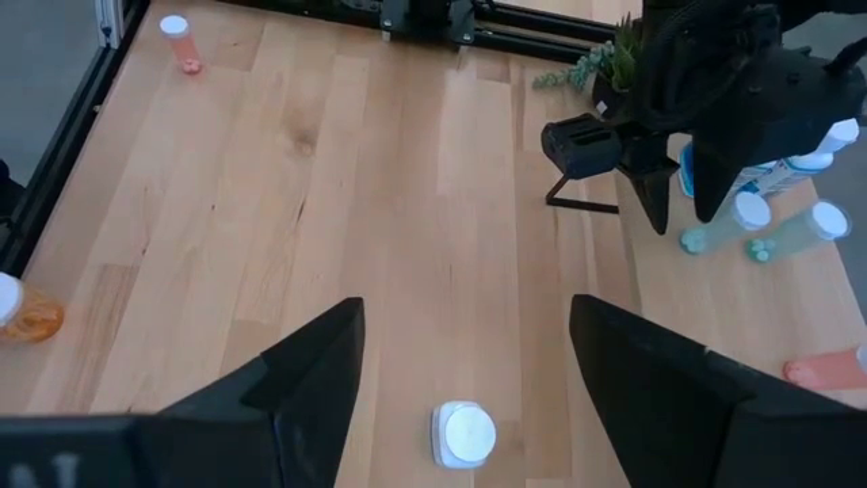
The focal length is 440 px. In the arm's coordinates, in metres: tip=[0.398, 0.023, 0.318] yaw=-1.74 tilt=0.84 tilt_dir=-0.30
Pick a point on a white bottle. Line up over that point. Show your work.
White bottle: at (466, 434)
Spot straight below the gripper: (390, 421)
Offset right in the picture ≈ 0.052 m
Offset up in the picture ≈ -0.015 m
Picture right, in the arm's axes = (cos(yaw), sin(yaw)) = (cos(-1.74), sin(-1.74)) = (-0.168, -0.986)
Picture up, in the arm's axes = (-sin(yaw), cos(yaw)) = (0.986, -0.168)
Move = offset right · picture right + offset up · picture up = 0.052 · (-0.168, -0.986) + (-0.015) · (0.986, -0.168) = (-0.024, -0.049) m
Target = tip + move = (0.398, 0.023) + (-0.024, -0.049) = (0.374, -0.026) m
Length of the move = √((-0.024)² + (-0.049)²) = 0.055 m
Lined up before moving (within 0.02 m)? 0.055 ≥ 0.02, so no
